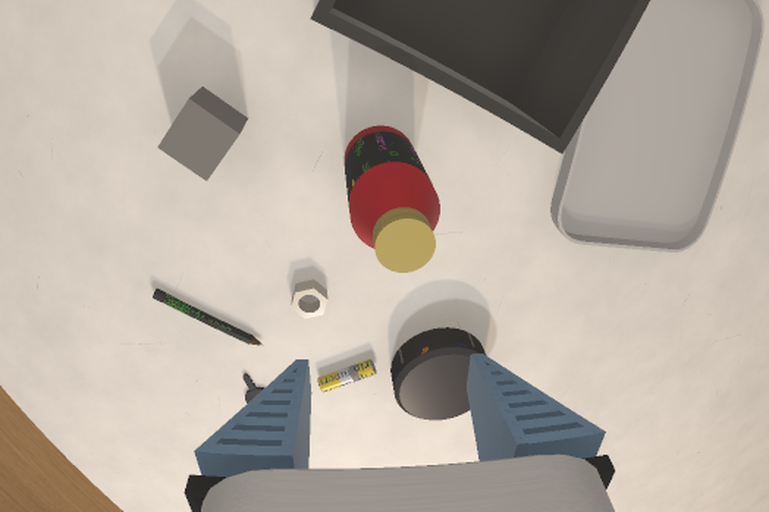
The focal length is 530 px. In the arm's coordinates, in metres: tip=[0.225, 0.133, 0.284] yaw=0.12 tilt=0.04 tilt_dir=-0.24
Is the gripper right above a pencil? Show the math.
Pencil: at (204, 317)
Going straight down, the gripper lands at: (350, 134)
Gap right in the image ≈ -0.122 m
Gap up in the image ≈ -0.143 m
Image right, in the arm's axes = (cos(yaw), sin(yaw)) = (cos(0.12), sin(0.12)) = (0.993, 0.120)
Image up, in the arm's axes = (-sin(yaw), cos(yaw)) = (-0.120, 0.993)
Move = gap right × image right + gap up × image up = -0.122 × (0.993, 0.120) + (-0.143) × (-0.120, 0.993) = (-0.104, -0.157) m
Target = tip + move = (0.225, 0.133) + (-0.104, -0.157) = (0.121, -0.024) m
Length of the move = √((-0.104)² + (-0.157)²) = 0.188 m
Lined up (within 0.02 m)? 0.188 ≥ 0.02, so no
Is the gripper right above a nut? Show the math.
Nut: at (305, 307)
Going straight down, the gripper lands at: (350, 134)
Gap right in the image ≈ -0.039 m
Gap up in the image ≈ -0.136 m
Image right, in the arm's axes = (cos(yaw), sin(yaw)) = (cos(0.12), sin(0.12)) = (0.993, 0.120)
Image up, in the arm's axes = (-sin(yaw), cos(yaw)) = (-0.120, 0.993)
Move = gap right × image right + gap up × image up = -0.039 × (0.993, 0.120) + (-0.136) × (-0.120, 0.993) = (-0.022, -0.140) m
Target = tip + move = (0.225, 0.133) + (-0.022, -0.140) = (0.203, -0.007) m
Length of the move = √((-0.022)² + (-0.140)²) = 0.142 m
Lined up (within 0.02 m)? 0.142 ≥ 0.02, so no
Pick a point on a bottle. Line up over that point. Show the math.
Bottle: at (391, 198)
Going straight down, the gripper lands at: (350, 134)
Gap right in the image ≈ 0.015 m
Gap up in the image ≈ -0.003 m
Image right, in the arm's axes = (cos(yaw), sin(yaw)) = (cos(0.12), sin(0.12)) = (0.993, 0.120)
Image up, in the arm's axes = (-sin(yaw), cos(yaw)) = (-0.120, 0.993)
Move = gap right × image right + gap up × image up = 0.015 × (0.993, 0.120) + (-0.003) × (-0.120, 0.993) = (0.015, -0.001) m
Target = tip + move = (0.225, 0.133) + (0.015, -0.001) = (0.240, 0.132) m
Length of the move = √(0.015² + (-0.001)²) = 0.015 m
Lined up already (within 0.02 m)? 0.015 < 0.02, so yes
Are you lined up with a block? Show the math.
Block: at (203, 132)
Going straight down, the gripper lands at: (350, 134)
Gap right in the image ≈ -0.094 m
Gap up in the image ≈ 0.017 m
Image right, in the arm's axes = (cos(yaw), sin(yaw)) = (cos(0.12), sin(0.12)) = (0.993, 0.120)
Image up, in the arm's axes = (-sin(yaw), cos(yaw)) = (-0.120, 0.993)
Move = gap right × image right + gap up × image up = -0.094 × (0.993, 0.120) + 0.017 × (-0.120, 0.993) = (-0.095, 0.006) m
Target = tip + move = (0.225, 0.133) + (-0.095, 0.006) = (0.130, 0.139) m
Length of the move = √((-0.095)² + 0.006²) = 0.095 m
Lined up (within 0.02 m)? 0.095 ≥ 0.02, so no
